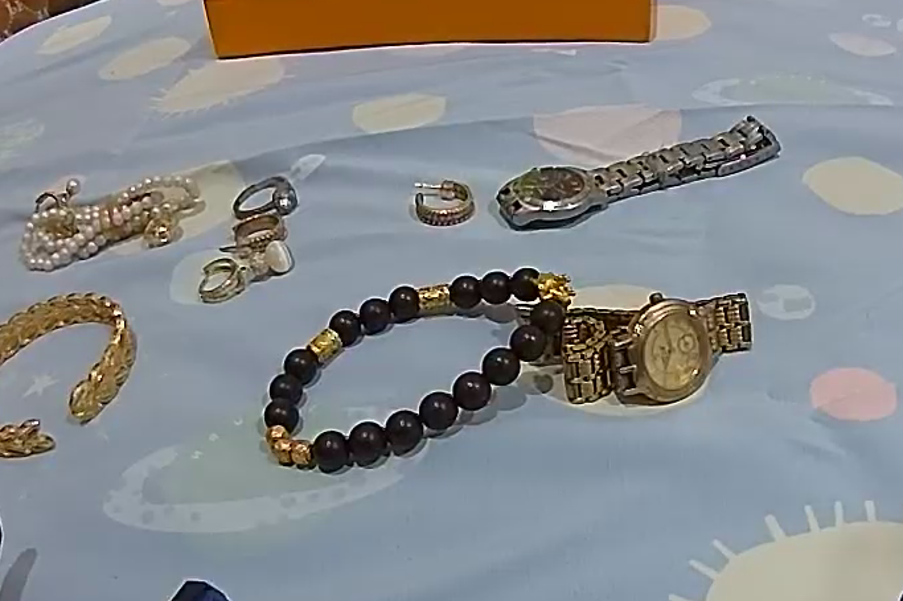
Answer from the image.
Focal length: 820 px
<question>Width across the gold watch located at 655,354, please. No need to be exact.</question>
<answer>2cm</answer>
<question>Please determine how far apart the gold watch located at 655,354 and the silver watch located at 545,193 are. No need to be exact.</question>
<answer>8cm</answer>
